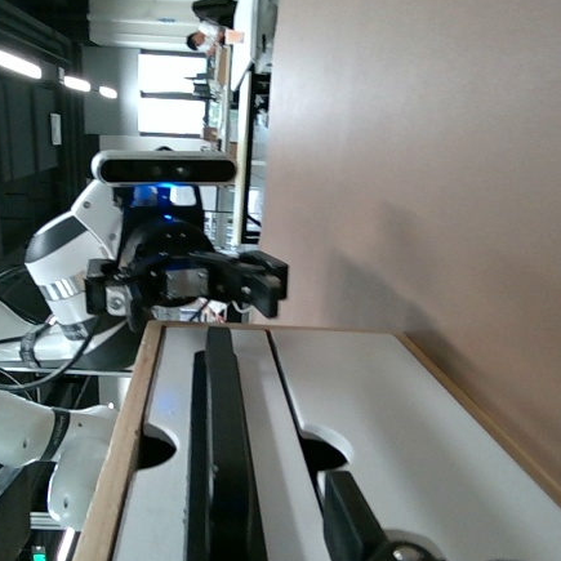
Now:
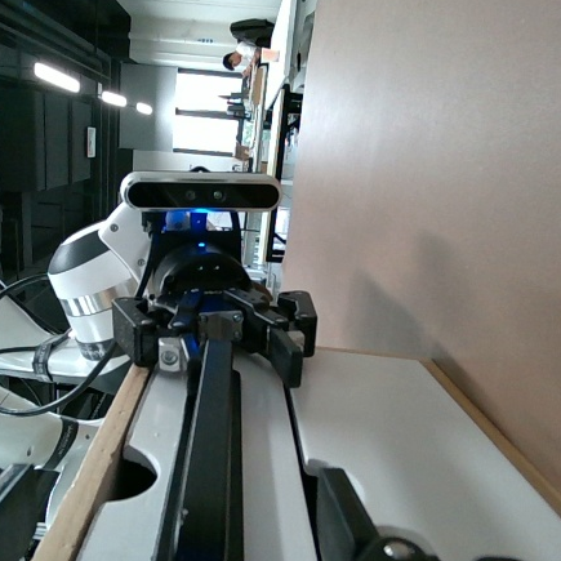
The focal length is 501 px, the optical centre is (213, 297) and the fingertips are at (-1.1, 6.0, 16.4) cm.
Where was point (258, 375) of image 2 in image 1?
[252, 356]
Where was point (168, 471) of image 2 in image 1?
[186, 442]
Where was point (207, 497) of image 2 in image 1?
[231, 454]
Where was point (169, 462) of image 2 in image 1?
[186, 434]
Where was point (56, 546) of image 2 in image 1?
[103, 507]
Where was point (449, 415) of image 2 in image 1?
[423, 383]
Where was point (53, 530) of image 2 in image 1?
[98, 496]
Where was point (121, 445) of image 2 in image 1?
[141, 423]
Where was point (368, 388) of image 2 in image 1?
[349, 362]
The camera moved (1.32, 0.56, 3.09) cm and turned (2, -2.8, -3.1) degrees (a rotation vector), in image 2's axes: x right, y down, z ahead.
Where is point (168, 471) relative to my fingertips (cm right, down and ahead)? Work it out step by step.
In image 1: (186, 442)
Lens distortion: small
Corrected for the turn = (186, 442) rotated by (-2, 2.8, 3.1) degrees = (202, 460)
Disparity in x = 202 - 168 = 34 px
Pixels from centre = 202 - 213 = -11 px
Depth = (focal length · move right - pixels from centre · move ahead) / disparity = (501 · 1.32 - (-11) · 3.09) / 34 = (661.32 - (-33.99)) / 34 = 695.31 / 34 = 20.5 cm
Right of the camera = (x - centre x) · depth / focal length = (168 - 213) · 20.5 / 501 = -1.8 cm
Down from the camera = (y - centre y) · depth / focal length = (471 - 297) · 20.5 / 501 = 7.1 cm
From the fingertips = (right, down, depth) - fingertips = (-1.8, 7.1, 20.5) - (-1.1, 6.0, 16.4) = (-0.7, 1.1, 4.1) cm
Between the fingers? no
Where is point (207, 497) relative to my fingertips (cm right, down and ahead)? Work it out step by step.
In image 1: (231, 454)
Lens distortion: small
Corrected for the turn = (231, 454) rotated by (-2, 2.8, 3.1) degrees = (247, 475)
Disparity in x = 247 - 207 = 40 px
Pixels from centre = 247 - 213 = 34 px
Depth = (focal length · move right - pixels from centre · move ahead) / disparity = (501 · 1.32 - 34 · 3.09) / 40 = (661.32 - 105.06) / 40 = 556.26 / 40 = 13.9 cm
Right of the camera = (x - centre x) · depth / focal length = (207 - 213) · 13.9 / 501 = -0.2 cm
Down from the camera = (y - centre y) · depth / focal length = (497 - 297) · 13.9 / 501 = 5.5 cm
From the fingertips = (right, down, depth) - fingertips = (-0.2, 5.5, 13.9) - (-1.1, 6.0, 16.4) = (0.9, -0.5, -2.5) cm
Between the fingers? yes
